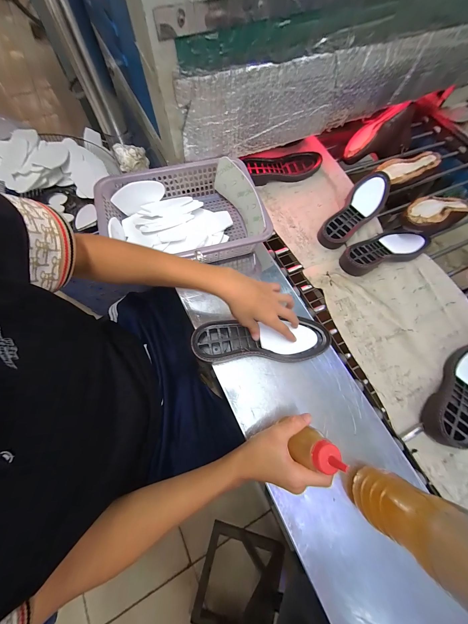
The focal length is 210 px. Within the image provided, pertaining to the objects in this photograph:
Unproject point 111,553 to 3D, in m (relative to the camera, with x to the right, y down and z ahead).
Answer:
(-0.141, 0.279, 0.248)

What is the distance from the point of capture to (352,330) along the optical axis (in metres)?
0.468

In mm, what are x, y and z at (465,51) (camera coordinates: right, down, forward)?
(560, -630, 518)

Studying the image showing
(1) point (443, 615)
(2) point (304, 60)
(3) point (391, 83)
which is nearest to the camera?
(1) point (443, 615)

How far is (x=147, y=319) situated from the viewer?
459 millimetres

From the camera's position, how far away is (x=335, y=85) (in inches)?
18.25

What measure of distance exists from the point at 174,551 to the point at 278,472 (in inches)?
39.28

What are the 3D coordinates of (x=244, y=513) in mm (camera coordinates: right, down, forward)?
(45, 868, 925)

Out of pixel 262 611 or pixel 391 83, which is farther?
pixel 262 611

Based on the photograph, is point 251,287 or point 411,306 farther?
point 411,306

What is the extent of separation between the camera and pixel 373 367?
44.1cm

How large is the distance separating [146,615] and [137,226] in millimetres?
1363

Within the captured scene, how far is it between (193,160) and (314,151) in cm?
39.8

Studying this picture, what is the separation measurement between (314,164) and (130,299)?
0.644 meters

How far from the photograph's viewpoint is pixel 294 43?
39.0 centimetres

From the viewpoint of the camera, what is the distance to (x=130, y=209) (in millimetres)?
497

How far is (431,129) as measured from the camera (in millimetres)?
725

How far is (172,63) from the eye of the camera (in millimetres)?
344

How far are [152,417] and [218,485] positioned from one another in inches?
5.94

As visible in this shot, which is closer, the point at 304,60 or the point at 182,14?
the point at 182,14

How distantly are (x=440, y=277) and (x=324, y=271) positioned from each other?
11.16 inches

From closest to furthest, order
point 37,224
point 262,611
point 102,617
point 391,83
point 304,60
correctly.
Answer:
1. point 37,224
2. point 304,60
3. point 391,83
4. point 262,611
5. point 102,617

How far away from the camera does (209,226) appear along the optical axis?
48.4 cm
